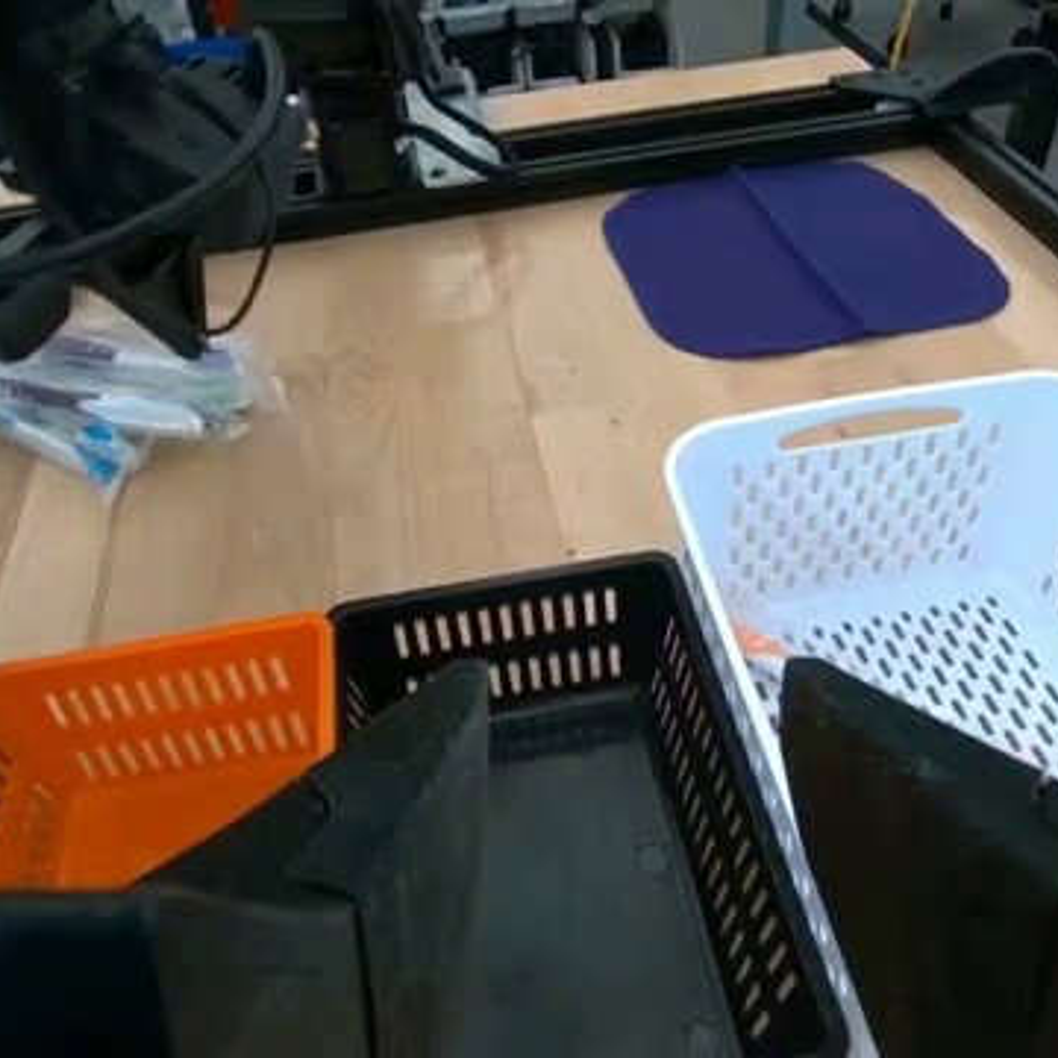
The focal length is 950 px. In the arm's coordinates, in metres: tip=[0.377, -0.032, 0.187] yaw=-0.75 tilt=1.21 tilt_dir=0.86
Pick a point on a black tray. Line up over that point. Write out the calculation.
Black tray: at (642, 944)
Going straight down, the gripper lands: below the picture
Error right in the picture ≈ 0.001 m
Error up in the picture ≈ 0.053 m
Picture right, in the arm's axes = (cos(yaw), sin(yaw)) = (cos(-0.75), sin(-0.75)) = (0.732, -0.682)
Picture up, in the arm's axes = (-sin(yaw), cos(yaw)) = (0.682, 0.732)
Move = error right × picture right + error up × picture up = 0.001 × (0.732, -0.682) + 0.053 × (0.682, 0.732) = (0.037, 0.038) m
Goal = tip + move = (0.377, -0.032) + (0.037, 0.038) = (0.414, 0.006) m
Distance to move = √(0.037² + 0.038²) = 0.053 m
Lined up before the move (within 0.02 m)? 0.053 ≥ 0.02, so no
